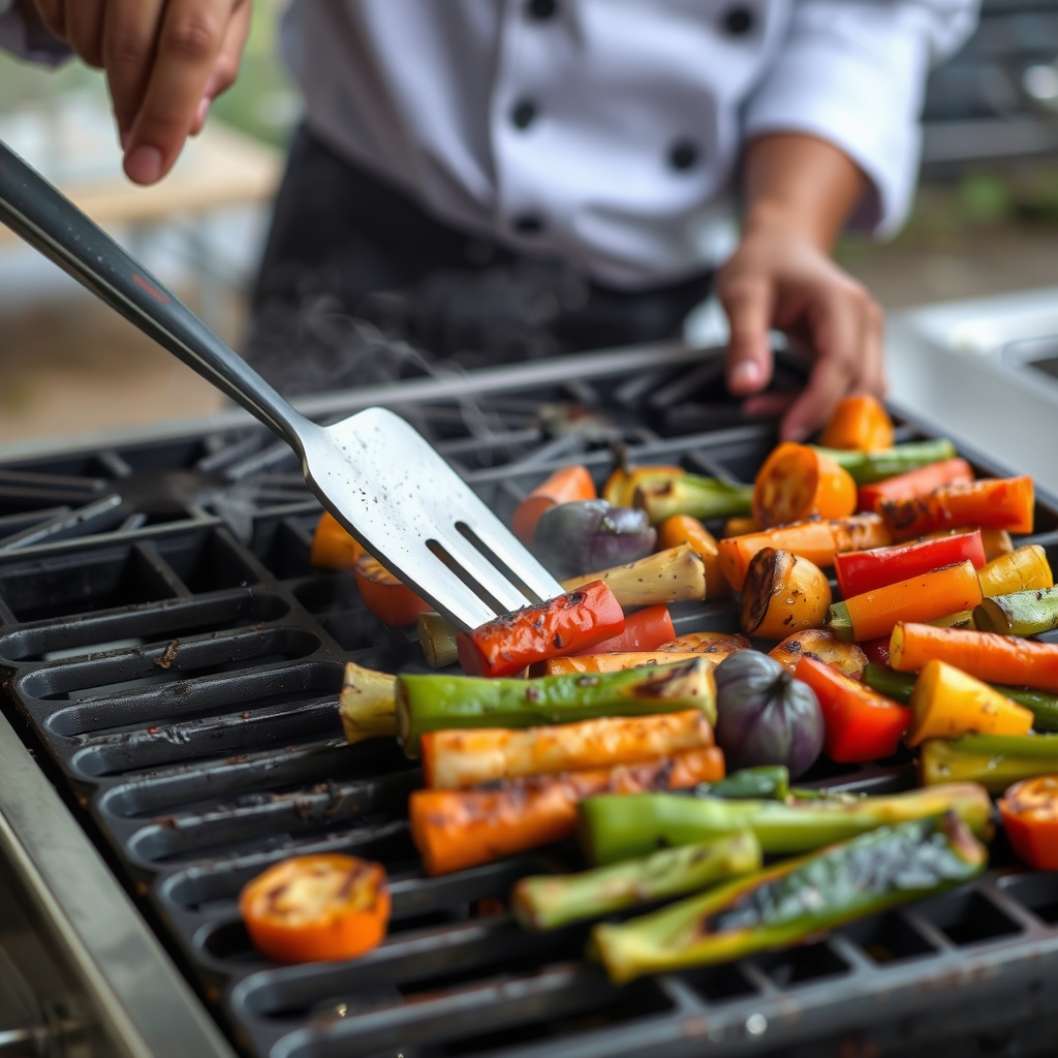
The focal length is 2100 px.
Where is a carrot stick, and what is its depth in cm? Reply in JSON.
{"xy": [535, 807], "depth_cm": 62.5}
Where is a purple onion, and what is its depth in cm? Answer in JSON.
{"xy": [765, 714], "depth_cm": 65.6}
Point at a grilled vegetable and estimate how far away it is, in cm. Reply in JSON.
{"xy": [766, 820], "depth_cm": 62.4}
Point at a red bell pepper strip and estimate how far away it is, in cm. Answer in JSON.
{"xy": [540, 631], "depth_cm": 70.9}
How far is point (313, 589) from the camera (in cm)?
79.4
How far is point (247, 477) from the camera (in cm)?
88.5
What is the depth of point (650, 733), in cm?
64.9
